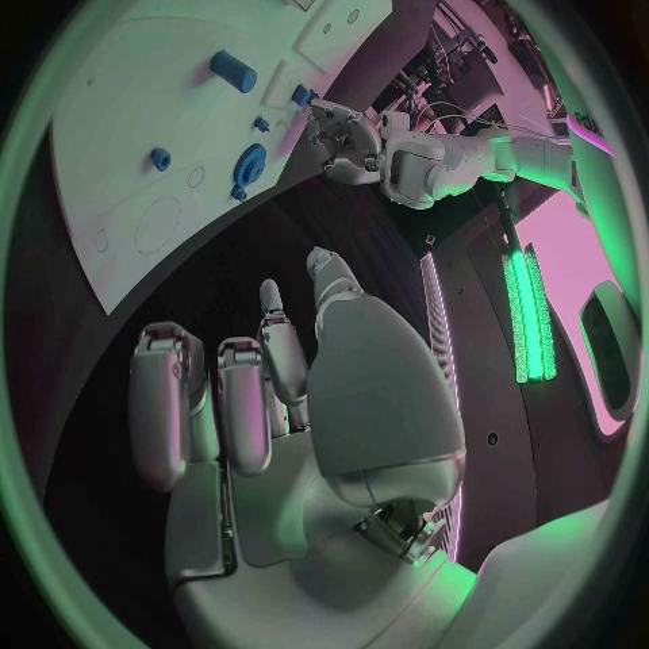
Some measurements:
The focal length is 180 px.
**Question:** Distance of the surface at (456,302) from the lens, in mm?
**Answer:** 1623

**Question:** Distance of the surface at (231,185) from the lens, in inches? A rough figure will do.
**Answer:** 9

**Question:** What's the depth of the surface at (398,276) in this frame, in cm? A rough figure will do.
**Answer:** 173

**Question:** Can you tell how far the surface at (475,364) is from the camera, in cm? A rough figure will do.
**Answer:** 116

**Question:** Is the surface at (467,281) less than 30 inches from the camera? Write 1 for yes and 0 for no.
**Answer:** 0

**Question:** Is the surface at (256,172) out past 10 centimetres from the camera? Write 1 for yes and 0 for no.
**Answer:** 1

